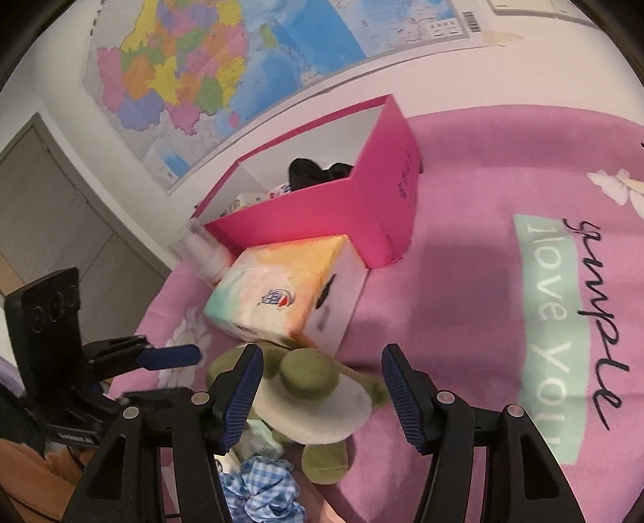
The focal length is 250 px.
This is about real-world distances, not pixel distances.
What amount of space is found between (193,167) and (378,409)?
0.67 metres

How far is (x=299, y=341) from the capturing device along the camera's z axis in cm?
14.9

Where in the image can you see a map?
[223, 61]

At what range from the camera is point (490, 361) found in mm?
114

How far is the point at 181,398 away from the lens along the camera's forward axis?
0.12 metres

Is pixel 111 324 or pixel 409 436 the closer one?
pixel 409 436

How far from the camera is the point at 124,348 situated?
0.16 metres

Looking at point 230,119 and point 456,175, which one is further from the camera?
point 230,119

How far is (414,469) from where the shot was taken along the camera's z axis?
96mm

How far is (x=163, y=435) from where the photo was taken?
0.05 metres

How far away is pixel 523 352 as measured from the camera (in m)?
0.10

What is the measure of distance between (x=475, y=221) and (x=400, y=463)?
195 mm

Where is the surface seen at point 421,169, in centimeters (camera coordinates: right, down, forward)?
(12.0, -11.4, 27.7)

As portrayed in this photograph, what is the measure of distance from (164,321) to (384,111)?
0.47 metres

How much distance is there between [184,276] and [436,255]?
1.572 ft

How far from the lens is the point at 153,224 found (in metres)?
1.06

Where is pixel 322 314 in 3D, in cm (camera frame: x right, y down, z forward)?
(0.0, 3.5, 16.3)

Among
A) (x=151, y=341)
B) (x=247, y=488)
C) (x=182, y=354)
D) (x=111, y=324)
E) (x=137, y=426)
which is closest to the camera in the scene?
(x=137, y=426)
